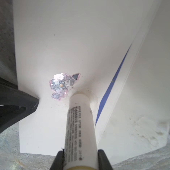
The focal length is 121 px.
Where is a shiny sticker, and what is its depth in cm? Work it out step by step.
Pixel: (63, 85)
Endpoints: (53, 76), (70, 88)
Apparent size = sqrt((70 - 53)^2 + (88 - 76)^2) = 21 px
Real size: about 2.1 cm
Distance = focal length * real size / apparent size = 121 * 2.1 / 21 = 12.1 cm
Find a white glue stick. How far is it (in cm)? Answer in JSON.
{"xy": [79, 121], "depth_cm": 9.8}
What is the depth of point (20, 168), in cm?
21.3
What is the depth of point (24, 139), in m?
0.177
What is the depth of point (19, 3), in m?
0.099
